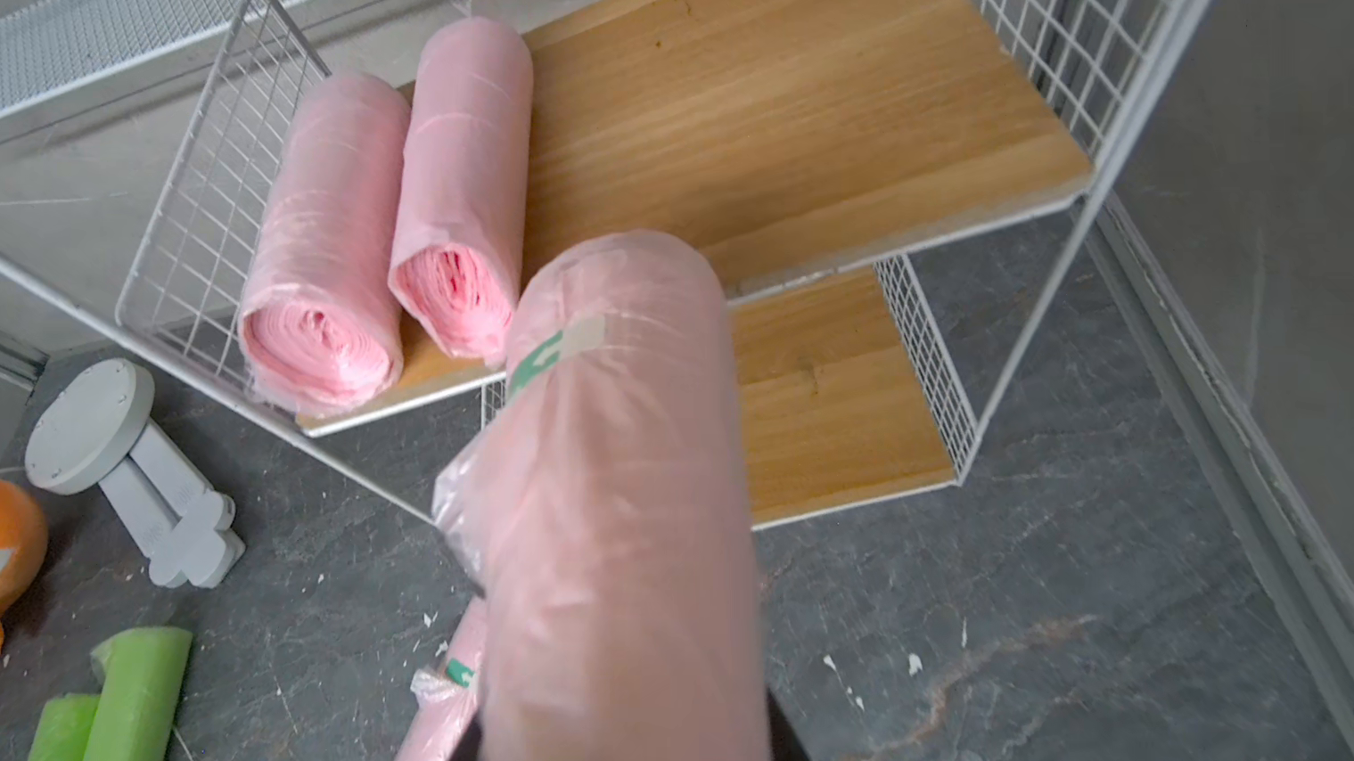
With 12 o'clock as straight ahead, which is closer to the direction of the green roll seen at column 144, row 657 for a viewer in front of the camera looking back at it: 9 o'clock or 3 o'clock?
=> 3 o'clock
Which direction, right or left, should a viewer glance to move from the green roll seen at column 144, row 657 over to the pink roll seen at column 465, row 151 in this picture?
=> right
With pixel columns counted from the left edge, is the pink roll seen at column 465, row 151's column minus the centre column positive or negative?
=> negative
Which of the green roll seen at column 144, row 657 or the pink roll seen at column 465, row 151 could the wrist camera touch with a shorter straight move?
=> the pink roll
